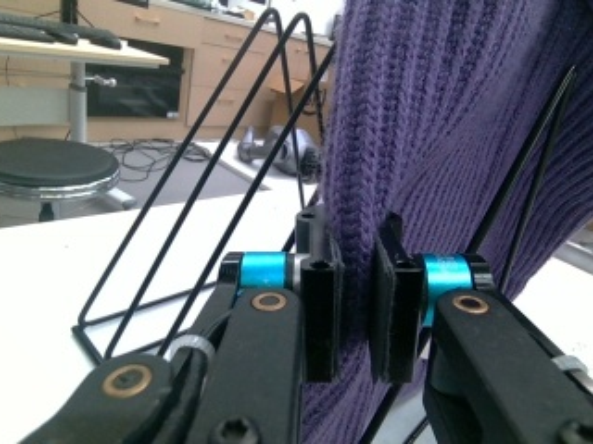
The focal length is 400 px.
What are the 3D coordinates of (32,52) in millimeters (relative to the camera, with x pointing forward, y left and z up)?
(1133, 739, 475)

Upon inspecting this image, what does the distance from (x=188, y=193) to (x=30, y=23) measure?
92.6 cm

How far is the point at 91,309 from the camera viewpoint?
0.777 ft

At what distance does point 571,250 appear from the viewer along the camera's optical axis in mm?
2316

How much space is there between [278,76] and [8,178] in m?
2.52

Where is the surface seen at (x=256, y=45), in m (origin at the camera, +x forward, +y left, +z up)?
(2.960, 0.292, 1.304)

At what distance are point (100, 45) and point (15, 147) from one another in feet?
2.01

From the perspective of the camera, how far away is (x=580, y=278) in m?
0.44

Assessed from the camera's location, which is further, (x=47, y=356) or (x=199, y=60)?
(x=199, y=60)

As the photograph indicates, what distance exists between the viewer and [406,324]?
8.3cm

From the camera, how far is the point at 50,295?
24.2 cm

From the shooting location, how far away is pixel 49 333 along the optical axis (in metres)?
0.22

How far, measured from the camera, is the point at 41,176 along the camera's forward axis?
3.013ft

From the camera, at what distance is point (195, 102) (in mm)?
2816

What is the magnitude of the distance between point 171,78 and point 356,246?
288.1 centimetres

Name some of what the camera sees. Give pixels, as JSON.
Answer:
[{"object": "knit fabric", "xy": [430, 130]}, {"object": "wire stand", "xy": [191, 174]}]

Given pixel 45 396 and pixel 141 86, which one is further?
pixel 141 86

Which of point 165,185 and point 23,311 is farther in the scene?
point 165,185
